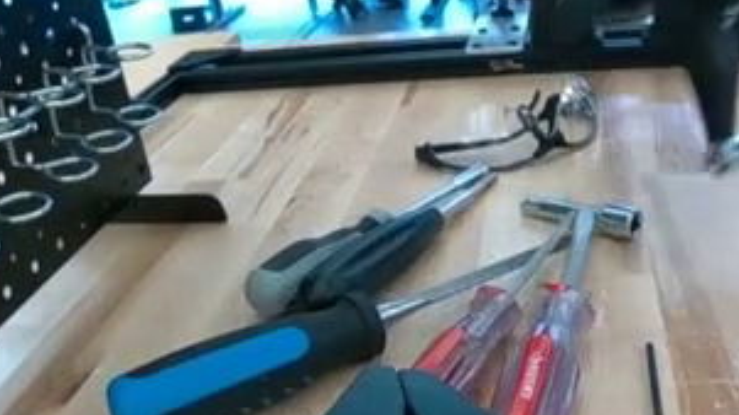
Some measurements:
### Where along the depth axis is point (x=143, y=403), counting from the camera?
Depth: 0.311 m.

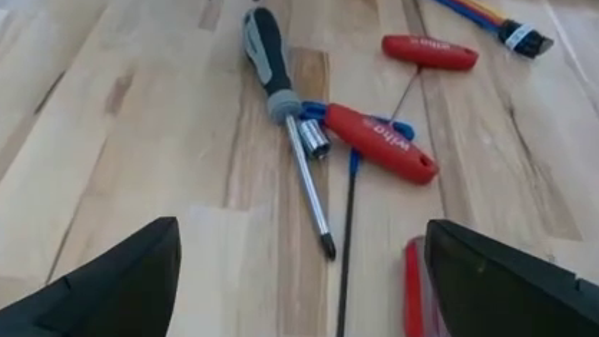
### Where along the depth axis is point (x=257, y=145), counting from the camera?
Depth: 0.289 m.

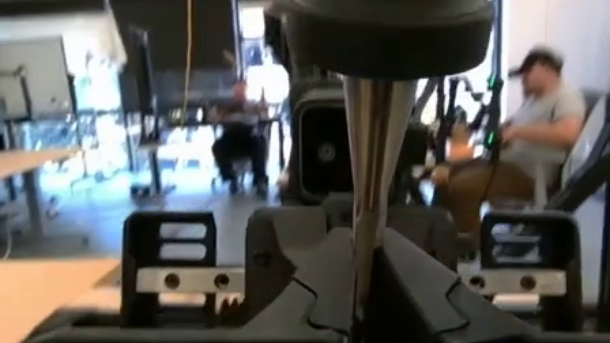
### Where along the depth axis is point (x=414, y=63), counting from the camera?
Depth: 0.063 m.

